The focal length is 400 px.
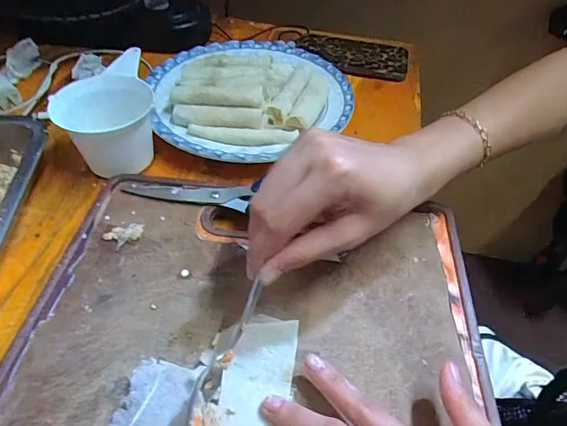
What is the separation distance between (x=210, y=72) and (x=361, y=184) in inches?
10.88

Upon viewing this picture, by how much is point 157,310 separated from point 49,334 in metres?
0.068

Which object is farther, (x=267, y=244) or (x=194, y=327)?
(x=194, y=327)

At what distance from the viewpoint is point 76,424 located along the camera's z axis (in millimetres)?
224

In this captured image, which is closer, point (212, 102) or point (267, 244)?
point (267, 244)

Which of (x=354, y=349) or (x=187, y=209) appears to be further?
(x=187, y=209)

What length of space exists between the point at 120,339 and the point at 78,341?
0.026 metres

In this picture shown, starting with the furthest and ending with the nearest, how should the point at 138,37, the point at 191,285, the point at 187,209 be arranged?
the point at 138,37, the point at 187,209, the point at 191,285

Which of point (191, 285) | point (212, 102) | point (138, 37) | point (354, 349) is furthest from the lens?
point (138, 37)

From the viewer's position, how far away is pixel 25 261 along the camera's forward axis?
0.311 meters

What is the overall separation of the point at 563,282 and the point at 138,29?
1157 mm

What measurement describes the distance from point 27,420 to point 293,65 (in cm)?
42.5

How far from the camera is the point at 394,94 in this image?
499 mm

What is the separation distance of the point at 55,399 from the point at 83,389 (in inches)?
0.61

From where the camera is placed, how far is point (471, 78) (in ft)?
2.841

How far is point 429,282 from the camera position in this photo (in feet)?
0.964

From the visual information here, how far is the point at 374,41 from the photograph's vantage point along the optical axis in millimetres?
573

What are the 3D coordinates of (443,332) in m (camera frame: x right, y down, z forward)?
(0.107, 0.080, 0.268)

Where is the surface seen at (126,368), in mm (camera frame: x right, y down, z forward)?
(-96, 95, 246)

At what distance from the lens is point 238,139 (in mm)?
387

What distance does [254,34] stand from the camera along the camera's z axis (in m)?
0.596

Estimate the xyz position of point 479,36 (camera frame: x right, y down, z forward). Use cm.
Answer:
(36.9, -33.1, 75.3)

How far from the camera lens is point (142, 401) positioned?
9.00 inches
